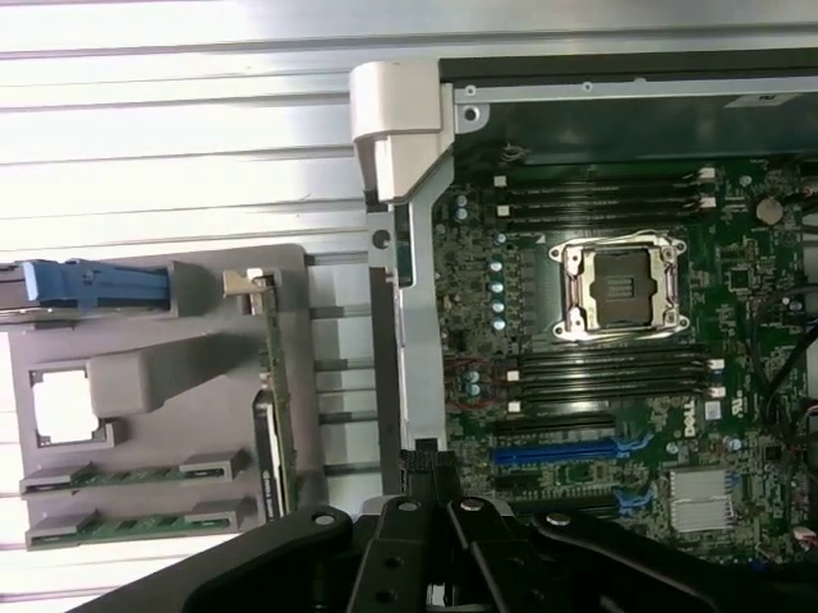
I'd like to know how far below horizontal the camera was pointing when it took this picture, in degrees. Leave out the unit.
88
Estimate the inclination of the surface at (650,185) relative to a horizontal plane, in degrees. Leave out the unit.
5
